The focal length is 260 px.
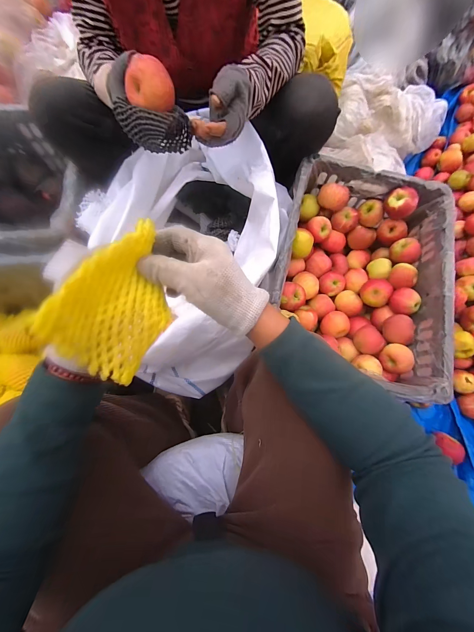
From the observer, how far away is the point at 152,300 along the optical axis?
22.4cm

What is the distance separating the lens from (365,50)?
39.44 inches

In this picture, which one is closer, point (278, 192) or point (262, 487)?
point (262, 487)

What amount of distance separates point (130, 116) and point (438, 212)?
2.138 feet

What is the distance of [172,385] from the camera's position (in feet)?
1.688

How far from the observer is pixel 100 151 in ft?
1.708

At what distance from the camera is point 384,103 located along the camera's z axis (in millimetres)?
863

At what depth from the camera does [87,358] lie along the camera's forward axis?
200 mm

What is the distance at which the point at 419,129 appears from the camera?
0.882 m

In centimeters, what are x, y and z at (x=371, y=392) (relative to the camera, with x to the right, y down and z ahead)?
(12.9, 7.4, 25.0)

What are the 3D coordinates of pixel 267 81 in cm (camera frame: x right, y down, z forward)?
(5.3, -41.1, 45.8)

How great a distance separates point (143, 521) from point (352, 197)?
0.797 meters

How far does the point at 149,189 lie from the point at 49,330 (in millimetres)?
479

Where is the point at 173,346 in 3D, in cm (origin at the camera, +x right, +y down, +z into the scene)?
(-10.4, 4.9, 42.7)

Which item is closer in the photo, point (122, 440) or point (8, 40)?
point (122, 440)

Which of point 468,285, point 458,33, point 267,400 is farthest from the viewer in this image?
point 458,33

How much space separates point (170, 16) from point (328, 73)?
0.433 meters

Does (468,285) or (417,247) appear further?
(468,285)

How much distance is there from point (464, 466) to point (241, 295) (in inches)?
32.30

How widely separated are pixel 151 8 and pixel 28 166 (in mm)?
492

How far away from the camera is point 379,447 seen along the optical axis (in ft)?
0.791

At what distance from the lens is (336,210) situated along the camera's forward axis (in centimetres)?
64.7

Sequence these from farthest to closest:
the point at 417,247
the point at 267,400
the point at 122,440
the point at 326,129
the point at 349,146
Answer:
1. the point at 349,146
2. the point at 417,247
3. the point at 326,129
4. the point at 122,440
5. the point at 267,400
